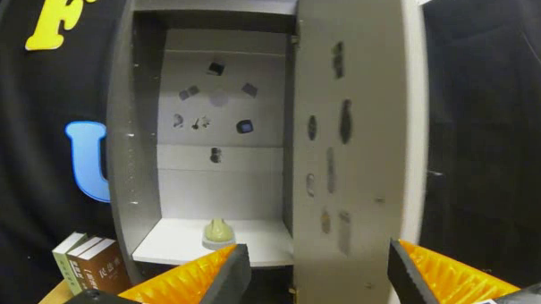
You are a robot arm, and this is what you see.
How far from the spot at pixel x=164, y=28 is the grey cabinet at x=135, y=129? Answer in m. 0.346
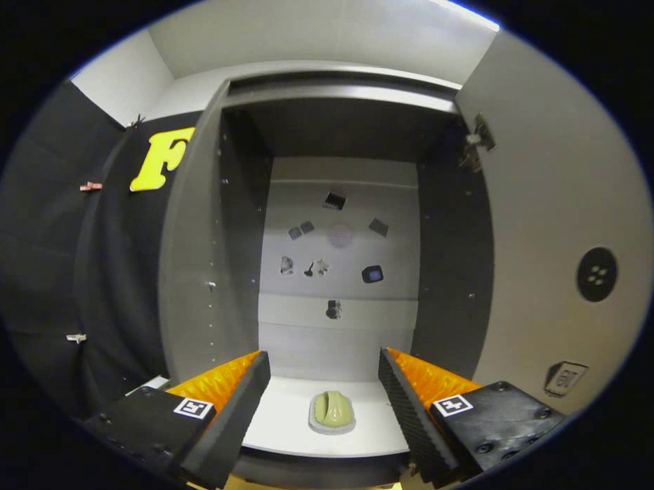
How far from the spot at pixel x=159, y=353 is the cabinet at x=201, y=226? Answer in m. 0.655
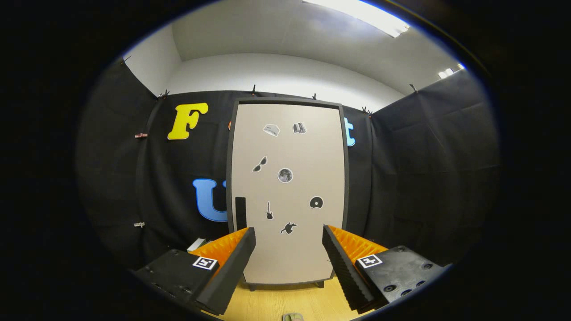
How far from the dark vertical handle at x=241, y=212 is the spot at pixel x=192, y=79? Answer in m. 1.538
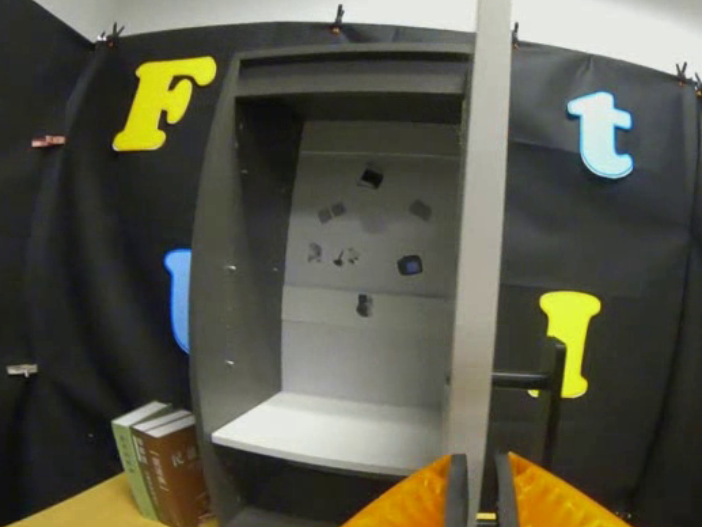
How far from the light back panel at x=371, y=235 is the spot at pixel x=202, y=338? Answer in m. 0.385
